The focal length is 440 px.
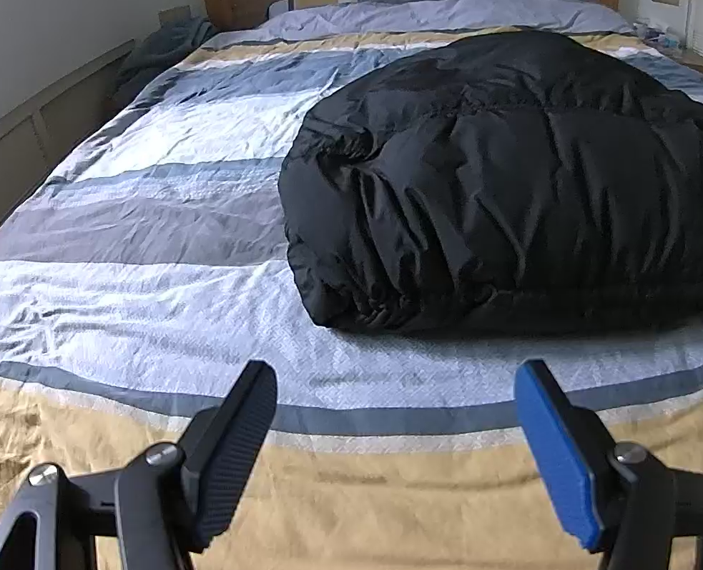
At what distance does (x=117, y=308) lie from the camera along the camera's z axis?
1.364ft

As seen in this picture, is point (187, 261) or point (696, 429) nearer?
point (696, 429)

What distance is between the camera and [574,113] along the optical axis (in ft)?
1.003

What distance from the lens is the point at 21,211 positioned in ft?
2.070

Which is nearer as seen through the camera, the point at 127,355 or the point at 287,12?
the point at 127,355

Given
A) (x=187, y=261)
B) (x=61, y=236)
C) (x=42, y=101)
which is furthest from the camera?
(x=42, y=101)

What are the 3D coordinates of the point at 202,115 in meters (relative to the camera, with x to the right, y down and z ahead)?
(-0.321, -0.346, 0.840)

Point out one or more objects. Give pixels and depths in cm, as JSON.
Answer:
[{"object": "striped duvet", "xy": [116, 284], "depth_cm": 44.7}, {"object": "black puffy jacket", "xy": [538, 183], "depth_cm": 27.9}]

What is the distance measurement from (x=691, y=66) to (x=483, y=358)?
6.118 ft

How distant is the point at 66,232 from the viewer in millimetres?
552

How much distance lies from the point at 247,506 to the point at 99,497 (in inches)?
8.75

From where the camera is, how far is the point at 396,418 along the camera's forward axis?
0.298 meters

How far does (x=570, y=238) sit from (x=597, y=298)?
0.170 feet

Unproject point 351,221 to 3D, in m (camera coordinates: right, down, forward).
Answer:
(0.000, -0.044, 0.309)

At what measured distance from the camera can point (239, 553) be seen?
244 mm

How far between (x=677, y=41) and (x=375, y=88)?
1947 mm

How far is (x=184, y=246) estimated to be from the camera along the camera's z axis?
486 mm

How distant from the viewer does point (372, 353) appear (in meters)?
0.340
